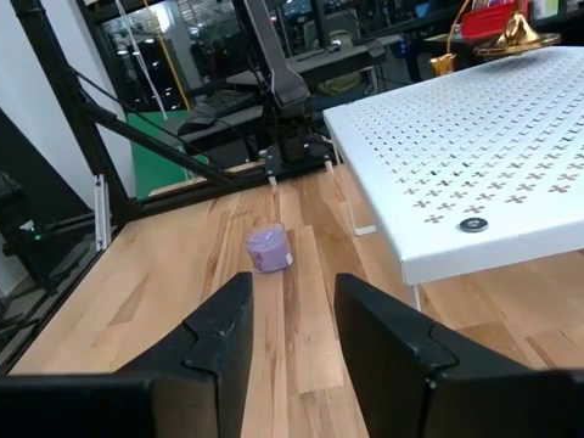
Seen from the camera, the point at 246,308 lies at a depth of 8 centimeters.
In terms of distance to the camera, between the point at 414,93 and the point at 183,69 the larger belongs to the point at 183,69.
As the crow flies, the point at 432,298 to the point at 28,61 is 383 centimeters.
Of the point at 354,212 and the point at 432,298, the one farther from the camera is the point at 354,212.
From the lens, the point at 28,61 is about 309 centimeters away.
